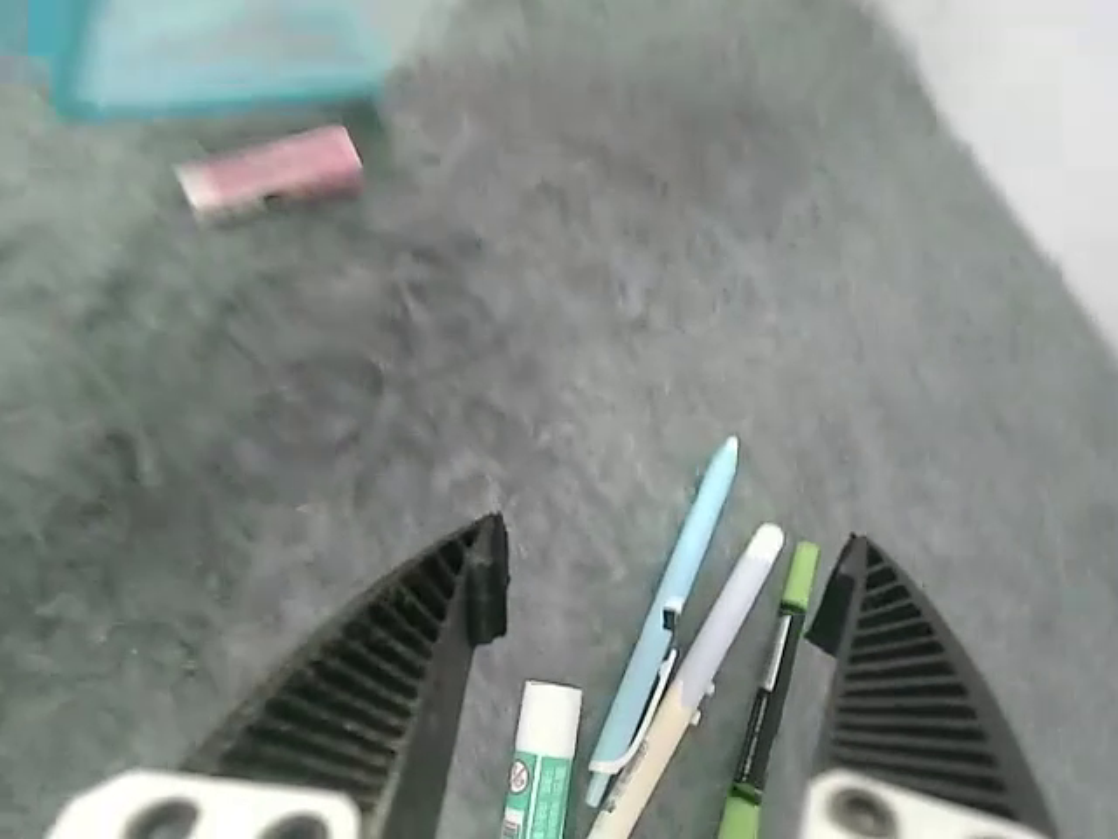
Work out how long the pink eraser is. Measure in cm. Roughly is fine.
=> 6 centimeters.
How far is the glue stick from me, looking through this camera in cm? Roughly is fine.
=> 26 centimeters.
